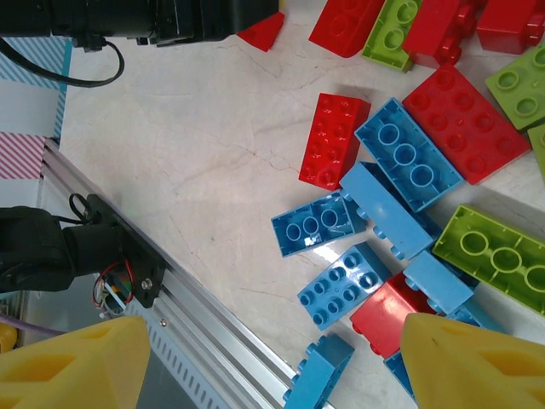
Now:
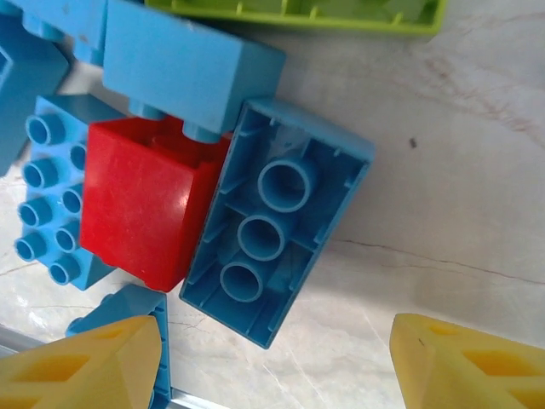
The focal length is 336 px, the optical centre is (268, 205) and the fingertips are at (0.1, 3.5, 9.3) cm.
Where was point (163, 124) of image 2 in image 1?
[416, 295]
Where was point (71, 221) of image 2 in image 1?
[338, 300]
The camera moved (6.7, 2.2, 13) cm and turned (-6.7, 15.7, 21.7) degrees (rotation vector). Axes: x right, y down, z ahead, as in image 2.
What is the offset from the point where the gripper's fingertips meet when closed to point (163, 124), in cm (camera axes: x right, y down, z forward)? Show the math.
In image 1: (416, 295)
Lens distortion: small
Without the rotation = (416, 295) rotated by (6.7, -15.7, -21.7) degrees = (329, 211)
Disparity in x = 329 - 163 = 166 px
Pixels from centre = 329 - 268 = 61 px
Depth = (focal length × move right - pixels from centre × move ahead) / disparity = (336 × 6.7 - 61 × 13) / 166 = (2251.2 - 793) / 166 = 1458.2 / 166 = 8.8 cm
Right of the camera = (x - centre x) × depth / focal length = (163 - 268) × 8.8 / 336 = -2.8 cm
Down from the camera = (y - centre y) × depth / focal length = (124 - 205) × 8.8 / 336 = -2.1 cm
From the fingertips = (right, down, depth) - fingertips = (-2.8, -2.1, 8.8) - (0.1, 3.5, 9.3) = (-2.9, -5.6, -0.5) cm
Between the fingers? no
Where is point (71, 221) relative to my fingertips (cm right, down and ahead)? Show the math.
In image 1: (338, 300)
Lens distortion: small
Without the rotation = (338, 300) rotated by (6.7, -15.7, -21.7) degrees = (268, 243)
Disparity in x = 268 - 71 = 197 px
Pixels from centre = 268 - 268 = 0 px
Depth = (focal length × move right - pixels from centre × move ahead) / disparity = (336 × 6.7 - 0 × 13) / 197 = (2251.2 - 0) / 197 = 2251.2 / 197 = 11.4 cm
Right of the camera = (x - centre x) × depth / focal length = (71 - 268) × 11.4 / 336 = -6.7 cm
Down from the camera = (y - centre y) × depth / focal length = (221 - 205) × 11.4 / 336 = 0.5 cm
From the fingertips = (right, down, depth) - fingertips = (-6.7, 0.5, 11.4) - (0.1, 3.5, 9.3) = (-6.8, -3.0, 2.1) cm
Between the fingers? no
